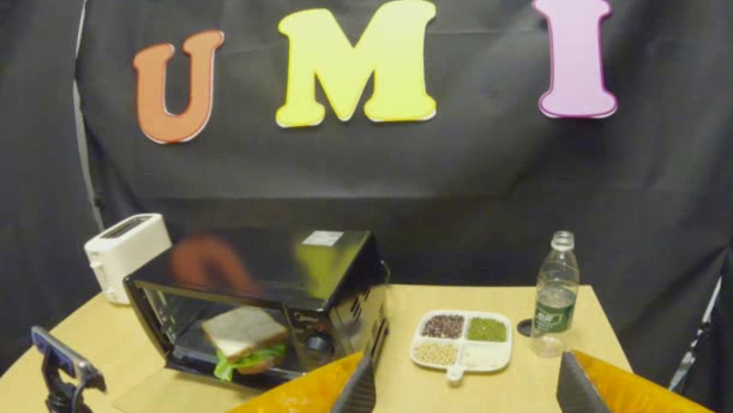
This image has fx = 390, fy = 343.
| the point at (520,373) camera distance | 47.1 cm |
| the point at (311,18)/the point at (242,286) closer to camera | The point at (242,286) |
| depth at the point at (595,183) | 67.6 cm |
| deeper object, the point at (302,351) vs the point at (545,49) | The point at (545,49) |
| true distance the point at (520,373) to the point at (595,183) | 46.4 cm |
| the point at (329,264) distance from viewpoint | 51.0 cm |
